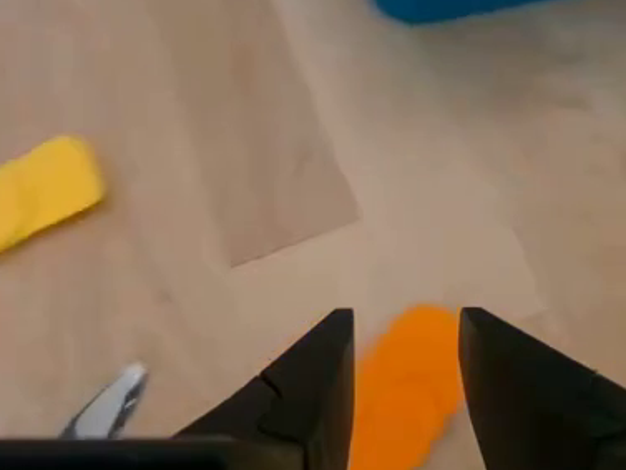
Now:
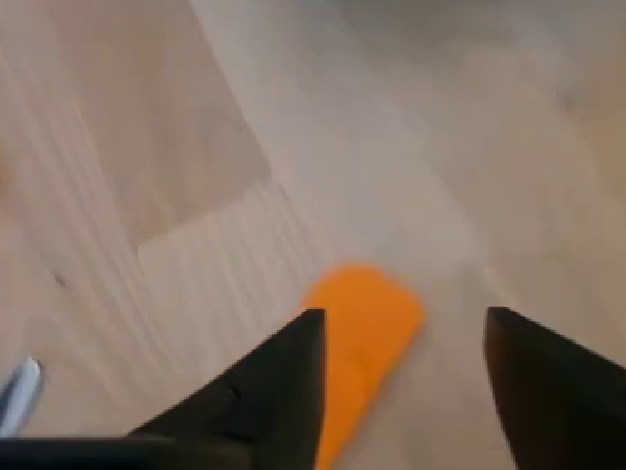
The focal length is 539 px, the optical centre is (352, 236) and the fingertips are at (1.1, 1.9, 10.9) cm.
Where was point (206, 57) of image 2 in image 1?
[302, 97]
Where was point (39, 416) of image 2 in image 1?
[137, 418]
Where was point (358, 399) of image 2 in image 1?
[432, 429]
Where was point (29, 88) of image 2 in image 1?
[142, 115]
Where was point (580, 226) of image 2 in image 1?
out of view
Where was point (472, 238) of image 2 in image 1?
[537, 287]
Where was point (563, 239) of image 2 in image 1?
[621, 297]
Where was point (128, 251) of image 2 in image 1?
[225, 272]
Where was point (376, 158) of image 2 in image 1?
[452, 204]
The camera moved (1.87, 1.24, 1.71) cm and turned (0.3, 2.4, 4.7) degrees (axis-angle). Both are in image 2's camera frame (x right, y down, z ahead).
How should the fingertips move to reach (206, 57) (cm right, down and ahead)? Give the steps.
Same point in image 1: (302, 97)
Lens distortion: small
Without the rotation = (302, 97) rotated by (-0.3, -2.4, -4.7) degrees = (268, 105)
Disparity in x = 268 − 206 = 62 px
Pixels from centre = 268 − 352 = -84 px
Depth = (focal length × move right − pixels from centre × move ahead) / disparity = (539 × 1.87 − (-84) × 1.71) / 62 = (1007.93 − (-143.64)) / 62 = 1151.57 / 62 = 18.6 cm
Right of the camera = (x − centre x) × depth / focal length = (206 − 352) × 18.6 / 539 = -5.0 cm
Down from the camera = (y − centre y) × depth / focal length = (57 − 236) × 18.6 / 539 = -6.2 cm
From the fingertips = (right, down, depth) − fingertips = (-5.0, -6.2, 18.6) − (1.1, 1.9, 10.9) = (-6.1, -8.1, 7.7) cm
Would closing now pinch that exact spot? no
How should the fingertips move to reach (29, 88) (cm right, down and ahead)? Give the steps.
Same point in image 1: (142, 115)
Lens distortion: small
Without the rotation = (142, 115) rotated by (-0.3, -2.4, -4.7) degrees = (106, 135)
Disparity in x = 106 − 29 = 77 px
Pixels from centre = 106 − 352 = -246 px
Depth = (focal length × move right − pixels from centre × move ahead) / disparity = (539 × 1.87 − (-246) × 1.71) / 77 = (1007.93 − (-420.66)) / 77 = 1428.59 / 77 = 18.6 cm
Right of the camera ≈ -11.3 cm
Down from the camera ≈ -5.2 cm
From the fingertips = (right, down, depth) − fingertips = (-11.3, -5.2, 18.6) − (1.1, 1.9, 10.9) = (-12.4, -7.1, 7.7) cm
Would closing now pinch that exact spot? no
